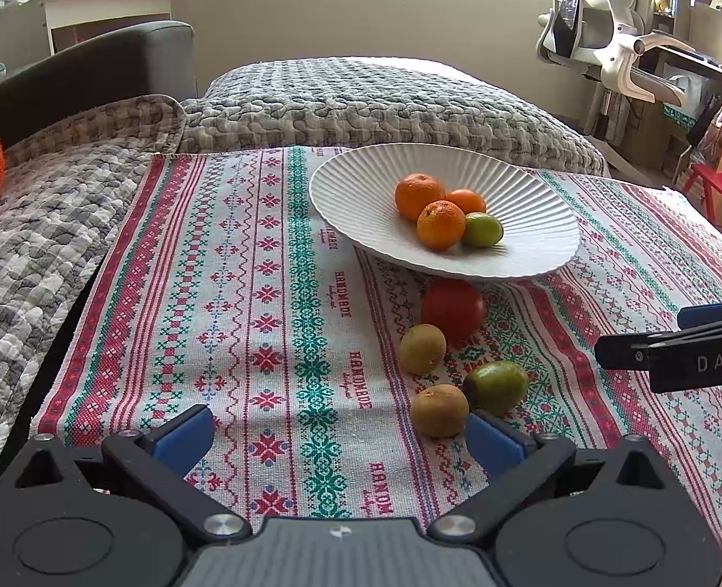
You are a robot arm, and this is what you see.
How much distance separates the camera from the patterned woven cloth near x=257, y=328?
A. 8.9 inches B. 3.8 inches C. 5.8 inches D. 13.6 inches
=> A
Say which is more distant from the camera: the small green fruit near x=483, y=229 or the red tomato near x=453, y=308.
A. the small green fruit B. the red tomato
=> A
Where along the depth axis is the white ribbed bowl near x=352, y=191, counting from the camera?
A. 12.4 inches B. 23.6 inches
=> A
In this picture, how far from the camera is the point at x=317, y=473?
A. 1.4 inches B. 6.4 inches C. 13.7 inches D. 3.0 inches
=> B
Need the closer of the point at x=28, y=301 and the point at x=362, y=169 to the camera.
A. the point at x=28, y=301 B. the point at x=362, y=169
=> A
